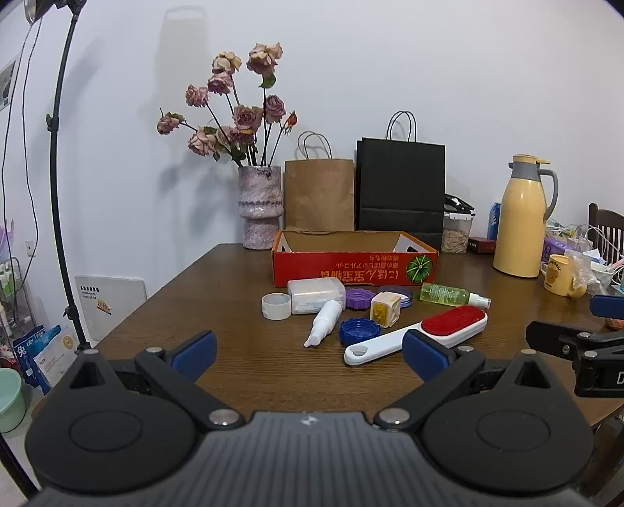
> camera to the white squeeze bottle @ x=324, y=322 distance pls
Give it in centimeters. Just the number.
37.1
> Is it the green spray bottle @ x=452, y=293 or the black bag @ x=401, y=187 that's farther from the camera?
black bag
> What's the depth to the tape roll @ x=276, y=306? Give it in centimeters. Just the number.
41.7
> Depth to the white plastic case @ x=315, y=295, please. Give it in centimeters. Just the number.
43.3
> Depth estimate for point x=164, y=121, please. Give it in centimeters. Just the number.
66.3
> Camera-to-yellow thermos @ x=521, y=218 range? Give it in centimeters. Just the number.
57.3
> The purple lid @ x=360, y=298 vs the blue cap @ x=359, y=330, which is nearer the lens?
blue cap
